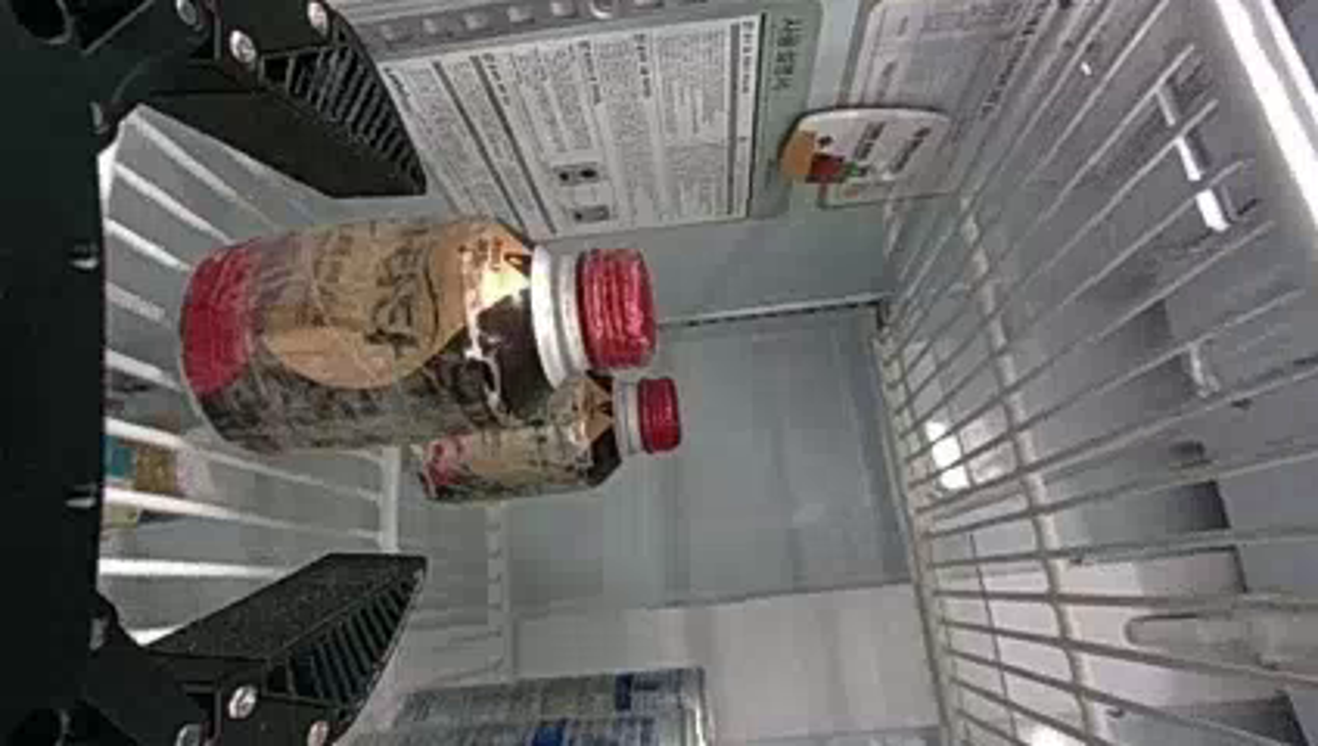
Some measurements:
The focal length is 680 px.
What is the real-world size of the red cap seen at column 617, row 296 at its longest?
3.3 cm.

Tell me the width of the bottle seen at column 380, row 334 in the real world.
6.3 cm.

What's the depth to the red cap seen at column 617, row 296?
18.2 cm.

Along whichever side is longest, how long is the bottle seen at column 380, row 334?
12.6 cm.

Estimate the distance from the camera to the bottle seen at column 380, row 334.
17.7 cm.

